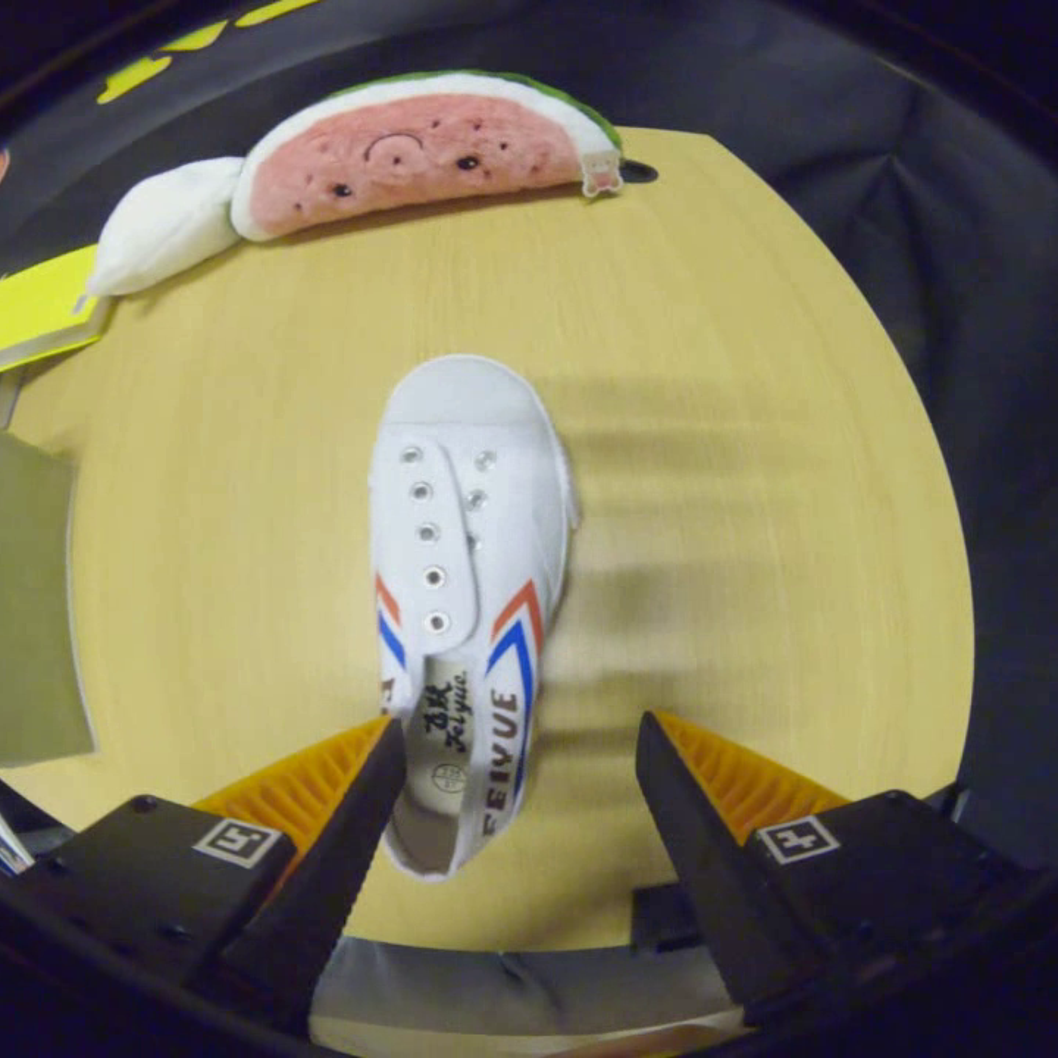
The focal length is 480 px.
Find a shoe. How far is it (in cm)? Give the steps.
Location: (472, 487)
Edge pixels: (377, 620), (552, 613)
Size in the image = sqrt((552 - 377)^2 + (620 - 613)^2) = 175 px
Actual size ≈ 6.4 cm
Depth = focal length * actual size / size in the image = 480 * 6.4 / 175 = 17.6 cm
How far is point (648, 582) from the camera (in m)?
0.20
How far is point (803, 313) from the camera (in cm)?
23.4
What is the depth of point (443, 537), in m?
0.17
